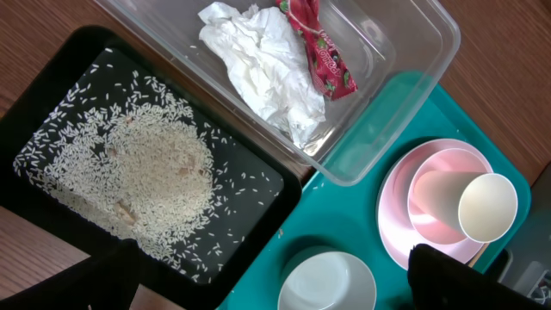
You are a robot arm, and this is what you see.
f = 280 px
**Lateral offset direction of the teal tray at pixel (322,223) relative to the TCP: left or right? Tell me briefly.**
Confirmed: right.

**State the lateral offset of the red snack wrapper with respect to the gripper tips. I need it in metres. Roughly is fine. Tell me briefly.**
Roughly 0.06 m right for the red snack wrapper.

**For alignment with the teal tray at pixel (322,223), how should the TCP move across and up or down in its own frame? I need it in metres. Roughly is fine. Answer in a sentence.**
It's 0.06 m right and 0.16 m down.

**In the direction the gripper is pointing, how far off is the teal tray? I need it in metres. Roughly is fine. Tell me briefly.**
0.21 m more.

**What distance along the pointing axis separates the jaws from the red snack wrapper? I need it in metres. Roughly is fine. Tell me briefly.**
Around 0.22 m forward.

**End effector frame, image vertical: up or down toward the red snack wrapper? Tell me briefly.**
Up, in its own frame.

